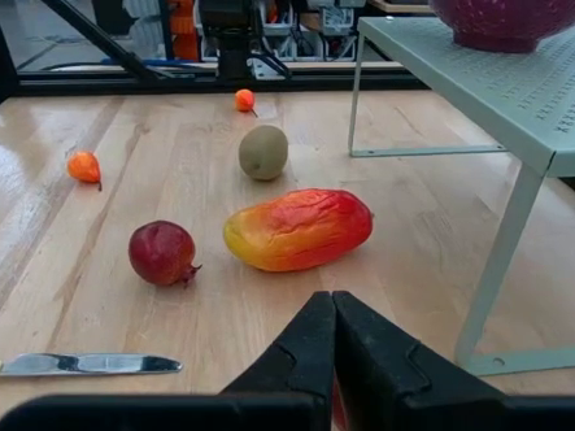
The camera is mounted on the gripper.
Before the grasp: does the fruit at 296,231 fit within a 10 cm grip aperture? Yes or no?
Yes
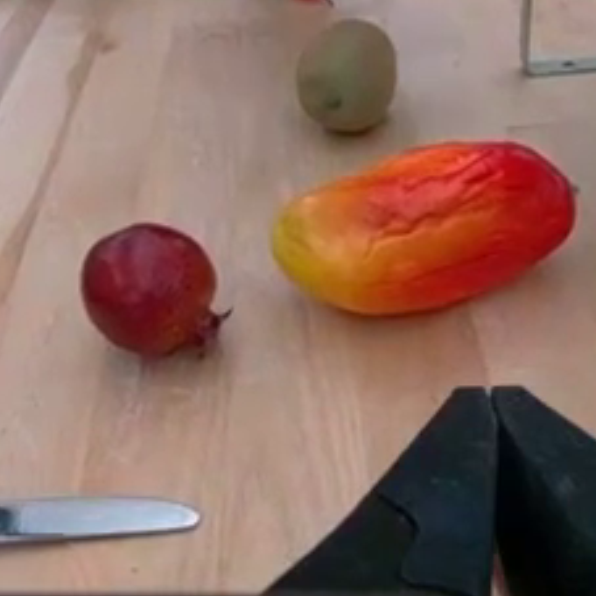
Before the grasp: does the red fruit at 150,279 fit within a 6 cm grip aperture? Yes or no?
Yes
